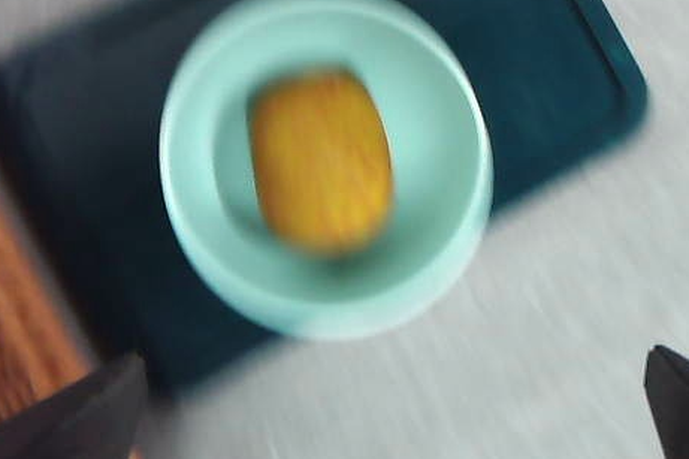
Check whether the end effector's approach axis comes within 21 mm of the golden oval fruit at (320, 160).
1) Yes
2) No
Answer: 2)
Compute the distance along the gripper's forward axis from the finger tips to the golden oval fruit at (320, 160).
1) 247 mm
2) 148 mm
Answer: 2)
